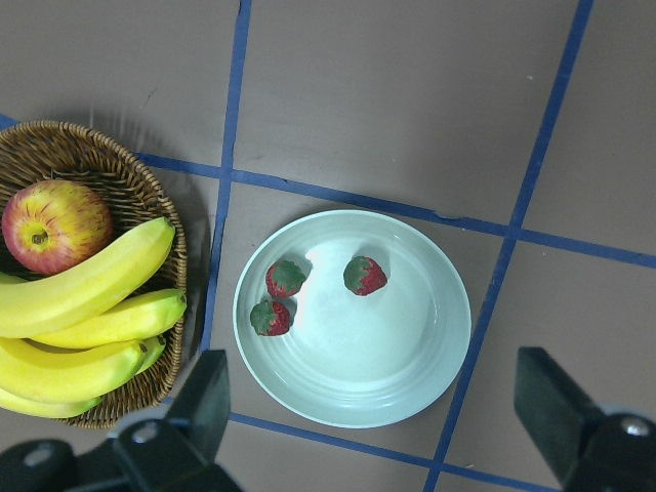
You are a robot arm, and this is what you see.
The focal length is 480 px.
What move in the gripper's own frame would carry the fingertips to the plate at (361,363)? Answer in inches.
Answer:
0.2 inches to the right, 4.7 inches down, 9.7 inches forward
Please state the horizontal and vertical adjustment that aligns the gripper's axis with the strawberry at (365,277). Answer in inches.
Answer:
0.3 inches to the right, 1.2 inches down
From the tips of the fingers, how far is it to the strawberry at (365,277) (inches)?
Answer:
8.5 inches
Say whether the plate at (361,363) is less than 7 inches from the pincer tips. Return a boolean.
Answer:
false
